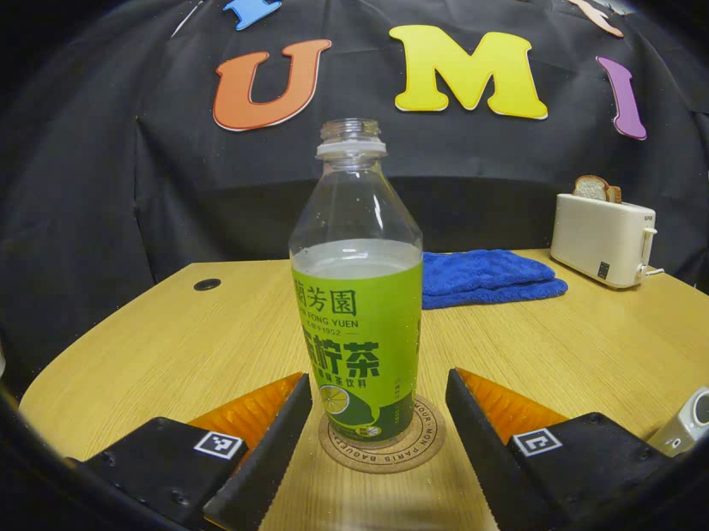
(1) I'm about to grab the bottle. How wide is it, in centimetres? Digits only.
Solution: 5.0
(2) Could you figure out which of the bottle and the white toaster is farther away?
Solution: white toaster
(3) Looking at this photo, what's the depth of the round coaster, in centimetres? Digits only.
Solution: 12.3
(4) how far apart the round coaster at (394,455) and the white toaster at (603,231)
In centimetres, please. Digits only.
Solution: 45.1
